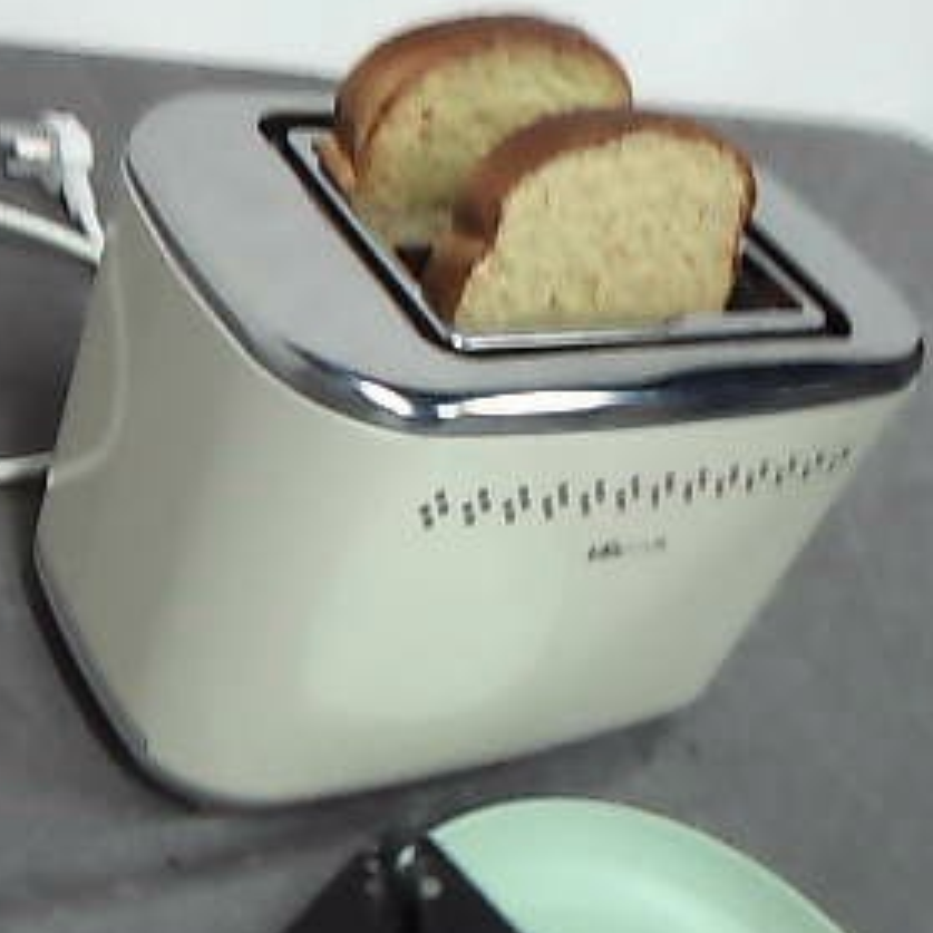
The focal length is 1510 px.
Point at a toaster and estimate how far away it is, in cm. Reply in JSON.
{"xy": [356, 546], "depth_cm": 39.9}
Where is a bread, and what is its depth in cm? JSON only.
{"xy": [600, 219], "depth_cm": 42.6}
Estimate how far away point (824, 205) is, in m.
1.057
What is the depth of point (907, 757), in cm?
62.8
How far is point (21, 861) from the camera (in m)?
0.455
